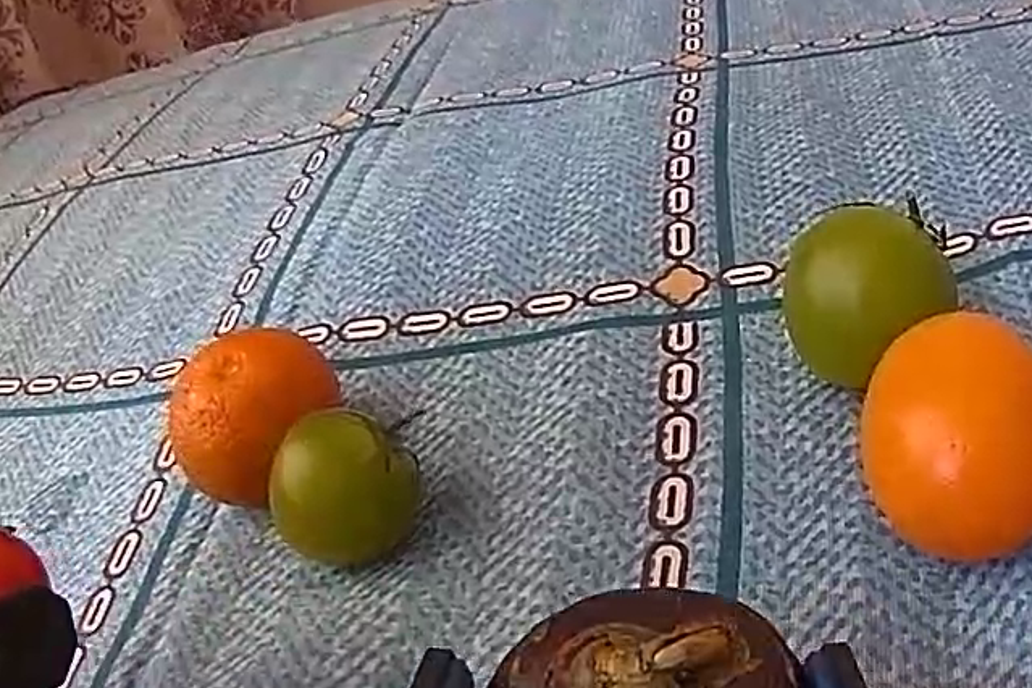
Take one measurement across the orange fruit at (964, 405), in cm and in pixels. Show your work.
True span ≈ 4.1 cm
Opposite edges: (964, 310), (964, 561)
Span in the image = 561 - 310 = 251 px
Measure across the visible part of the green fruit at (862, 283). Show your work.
True span ≈ 3.3 cm
Opposite edges: (794, 344), (925, 228)
Span in the image = sqrt((925 - 794)^2 + (344 - 228)^2) = 175 px
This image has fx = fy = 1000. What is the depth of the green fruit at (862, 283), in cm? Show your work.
Depth = focal length * true span / span in the image = 1000 * 3.3 / 175 = 18.9 cm
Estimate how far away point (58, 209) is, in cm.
33.9
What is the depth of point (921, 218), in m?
0.224
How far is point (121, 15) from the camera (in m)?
0.706
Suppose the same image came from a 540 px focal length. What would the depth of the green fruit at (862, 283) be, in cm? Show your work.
Depth = focal length * true span / span in the image = 540 * 3.3 / 175 = 10.2 cm
